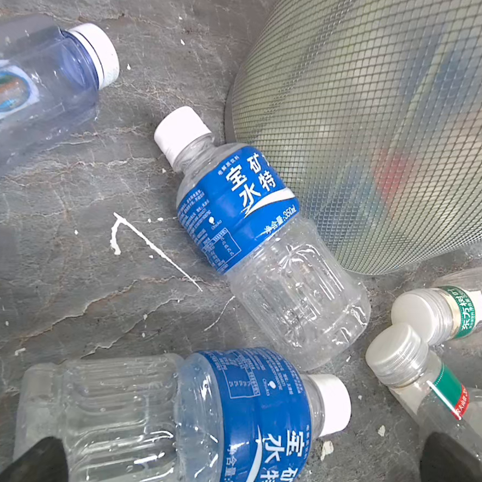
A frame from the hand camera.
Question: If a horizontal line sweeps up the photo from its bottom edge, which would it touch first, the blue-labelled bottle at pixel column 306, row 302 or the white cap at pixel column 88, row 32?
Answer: the blue-labelled bottle

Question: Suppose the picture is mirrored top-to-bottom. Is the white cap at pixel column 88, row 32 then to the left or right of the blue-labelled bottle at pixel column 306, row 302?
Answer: left

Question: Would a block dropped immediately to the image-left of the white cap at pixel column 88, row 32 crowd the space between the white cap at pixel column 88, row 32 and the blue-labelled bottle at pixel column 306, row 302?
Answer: no

